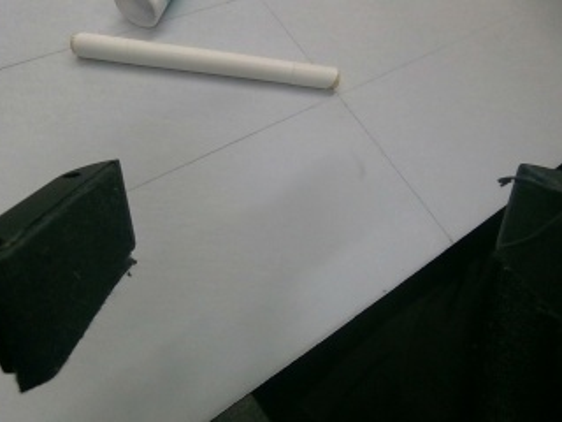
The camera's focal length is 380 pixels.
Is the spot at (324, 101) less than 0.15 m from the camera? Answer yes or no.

no

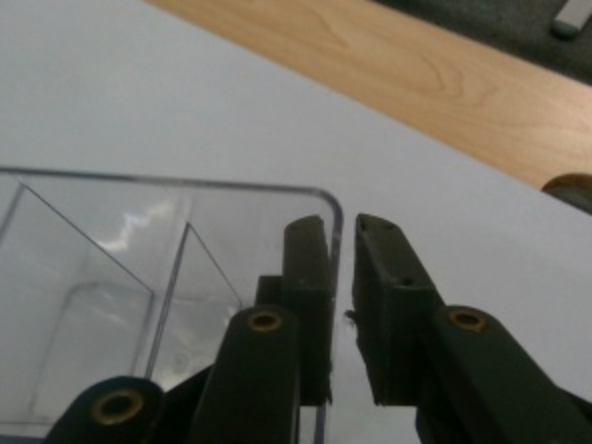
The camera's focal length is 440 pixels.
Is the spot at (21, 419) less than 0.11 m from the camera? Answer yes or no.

no

